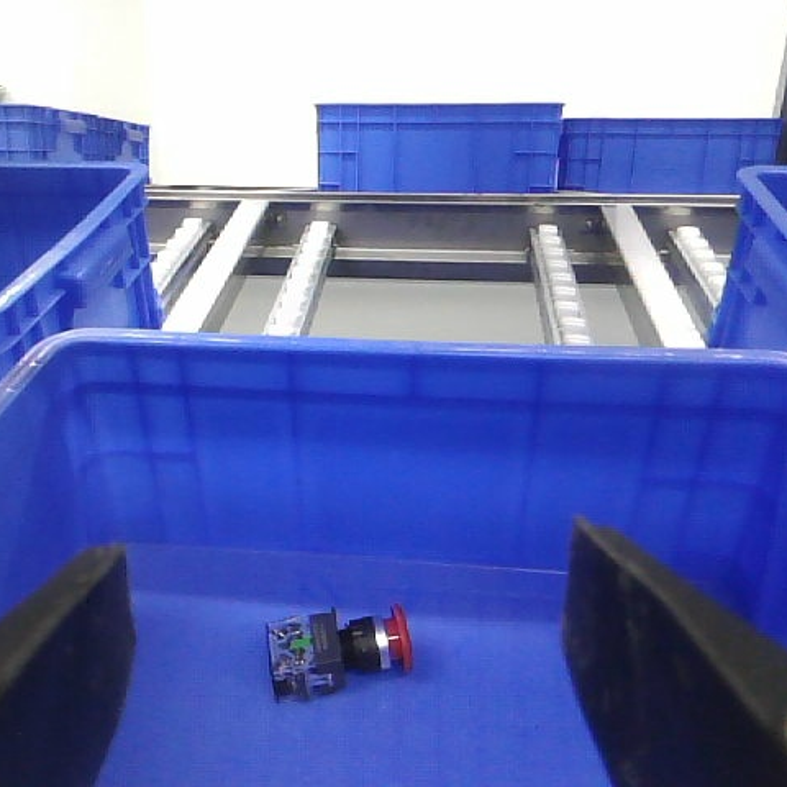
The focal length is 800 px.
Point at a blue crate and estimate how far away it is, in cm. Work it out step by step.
Location: (469, 148)
Edges: (319, 149), (556, 147)
Apparent span = √((556 - 319)² + (149 - 147)²) = 237 px
Actual span ≈ 39.1 cm
Depth = focal length × actual span / apparent span = 800 × 39.1 / 237 = 132.0 cm
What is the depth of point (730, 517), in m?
0.461
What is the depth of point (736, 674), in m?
0.076
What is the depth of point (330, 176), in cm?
137.2
